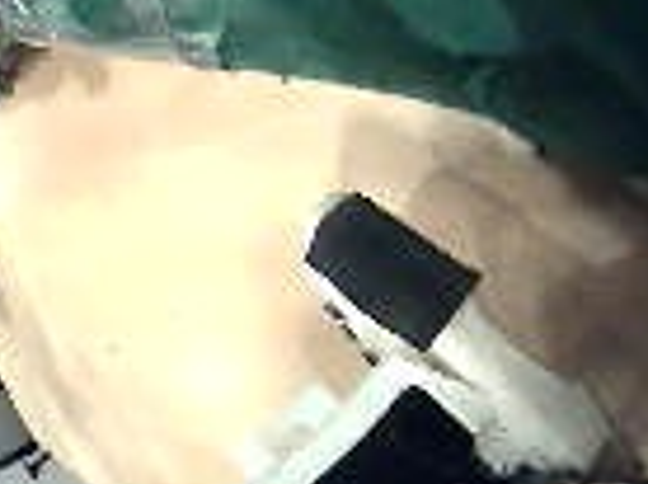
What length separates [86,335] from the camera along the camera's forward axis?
22.5 centimetres

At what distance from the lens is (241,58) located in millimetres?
60

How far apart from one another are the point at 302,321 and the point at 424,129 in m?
0.080

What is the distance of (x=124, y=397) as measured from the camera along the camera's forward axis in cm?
23.1

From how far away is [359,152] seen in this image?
10.8cm

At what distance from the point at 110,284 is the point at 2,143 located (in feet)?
0.511

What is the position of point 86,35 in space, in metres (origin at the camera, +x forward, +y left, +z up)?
(0.056, 0.046, 0.045)

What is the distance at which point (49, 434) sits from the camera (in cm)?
43.1

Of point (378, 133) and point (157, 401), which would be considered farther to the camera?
point (157, 401)

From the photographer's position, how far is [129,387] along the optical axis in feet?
0.728

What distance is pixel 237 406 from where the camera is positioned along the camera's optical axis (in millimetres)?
174

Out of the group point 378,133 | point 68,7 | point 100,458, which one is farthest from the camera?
point 100,458

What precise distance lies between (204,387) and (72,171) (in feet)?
0.476

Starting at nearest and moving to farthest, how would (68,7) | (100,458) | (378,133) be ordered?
1. (68,7)
2. (378,133)
3. (100,458)

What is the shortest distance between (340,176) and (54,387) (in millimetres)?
418

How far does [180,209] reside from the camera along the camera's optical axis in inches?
5.58

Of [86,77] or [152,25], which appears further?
[86,77]

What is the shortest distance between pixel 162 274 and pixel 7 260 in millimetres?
250

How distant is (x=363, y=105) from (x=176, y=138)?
0.074m

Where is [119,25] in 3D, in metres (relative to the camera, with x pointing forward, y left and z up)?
(0.053, 0.035, 0.042)

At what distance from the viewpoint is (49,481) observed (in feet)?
4.756

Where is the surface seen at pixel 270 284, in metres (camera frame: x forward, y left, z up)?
(0.138, 0.020, -0.016)
